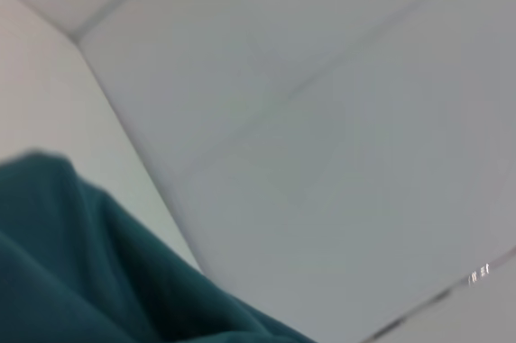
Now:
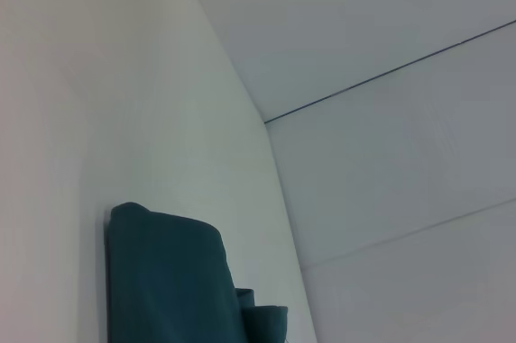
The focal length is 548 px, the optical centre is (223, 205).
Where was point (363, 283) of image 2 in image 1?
[228, 182]
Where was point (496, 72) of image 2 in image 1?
out of view
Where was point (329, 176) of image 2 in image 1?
[159, 71]
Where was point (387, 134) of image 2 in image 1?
[205, 0]
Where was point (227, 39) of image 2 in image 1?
out of view
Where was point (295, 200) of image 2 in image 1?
[130, 111]
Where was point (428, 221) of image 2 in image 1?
[274, 89]
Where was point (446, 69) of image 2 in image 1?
out of view
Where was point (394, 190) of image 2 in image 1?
[231, 65]
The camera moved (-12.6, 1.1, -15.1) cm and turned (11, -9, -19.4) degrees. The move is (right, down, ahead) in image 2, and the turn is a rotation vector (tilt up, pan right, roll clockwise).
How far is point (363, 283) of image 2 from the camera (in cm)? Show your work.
Match in image 1: (228, 182)
Lens distortion: small
Without the rotation = (228, 182) rotated by (-11, 9, 19.4) degrees = (304, 304)
Shift in x = 304 - 363 = -59 px
Pixels from centre = 304 - 223 = 81 px
Depth = (focal length * move right - pixels from centre * move ahead) / shift = (548 * (-12.6) - 81 * (-15.1)) / (-59) = (-6904.8 - (-1223.1)) / (-59) = -5681.7 / (-59) = 96.3 cm
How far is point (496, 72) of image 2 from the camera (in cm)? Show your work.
Match in image 1: out of view, so can't triangulate
Depth: about 107.1 cm
